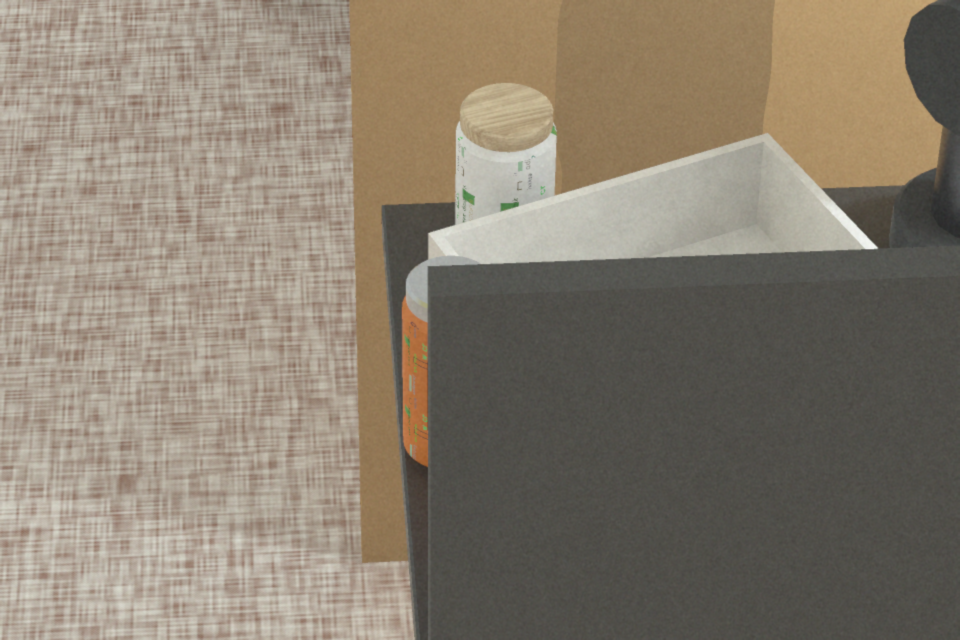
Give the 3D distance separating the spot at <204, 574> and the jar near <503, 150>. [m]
0.91 metres.

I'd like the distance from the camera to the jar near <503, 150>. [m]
1.94 metres.

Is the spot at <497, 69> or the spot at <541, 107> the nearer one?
The spot at <541, 107>.

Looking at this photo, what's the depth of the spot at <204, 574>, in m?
2.72 metres.

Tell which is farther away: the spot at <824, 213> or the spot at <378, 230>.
The spot at <378, 230>.

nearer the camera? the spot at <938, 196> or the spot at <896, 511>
The spot at <896, 511>.

